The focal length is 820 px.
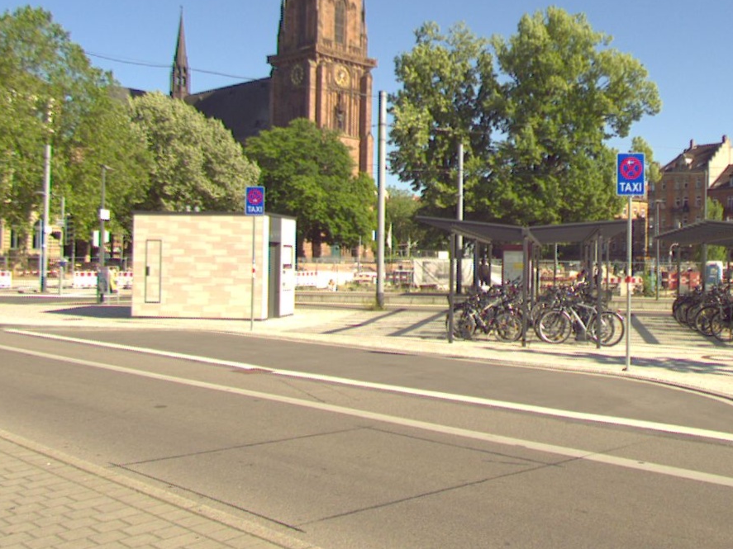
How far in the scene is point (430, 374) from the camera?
479 inches

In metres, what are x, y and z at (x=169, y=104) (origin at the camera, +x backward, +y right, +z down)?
(-76.15, -17.41, -14.85)

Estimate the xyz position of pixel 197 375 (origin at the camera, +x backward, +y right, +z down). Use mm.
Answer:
(-12157, -2352, 1378)

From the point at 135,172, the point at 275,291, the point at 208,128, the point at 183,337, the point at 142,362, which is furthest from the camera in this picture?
the point at 208,128

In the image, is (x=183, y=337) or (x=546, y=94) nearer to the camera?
(x=183, y=337)

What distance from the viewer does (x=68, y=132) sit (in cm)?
6505

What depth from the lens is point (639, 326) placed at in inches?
862

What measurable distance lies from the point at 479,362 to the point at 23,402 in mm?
6795

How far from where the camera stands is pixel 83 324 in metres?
21.8

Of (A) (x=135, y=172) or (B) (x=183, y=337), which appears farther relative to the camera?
(A) (x=135, y=172)

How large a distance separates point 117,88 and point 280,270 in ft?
168

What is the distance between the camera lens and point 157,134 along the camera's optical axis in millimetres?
75141

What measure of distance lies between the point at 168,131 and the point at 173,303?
54811 millimetres

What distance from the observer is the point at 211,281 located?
2289cm

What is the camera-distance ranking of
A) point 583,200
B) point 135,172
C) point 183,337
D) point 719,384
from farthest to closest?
point 135,172, point 583,200, point 183,337, point 719,384

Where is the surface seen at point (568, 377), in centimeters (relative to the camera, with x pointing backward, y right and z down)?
(-1133, 282, 141)

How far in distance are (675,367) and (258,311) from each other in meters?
12.4

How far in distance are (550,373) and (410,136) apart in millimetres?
49646

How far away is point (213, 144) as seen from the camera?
77242mm

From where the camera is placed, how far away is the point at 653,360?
1445 cm

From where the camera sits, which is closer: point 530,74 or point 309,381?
point 309,381

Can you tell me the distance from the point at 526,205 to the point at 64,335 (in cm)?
4170

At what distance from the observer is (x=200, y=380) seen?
1157cm
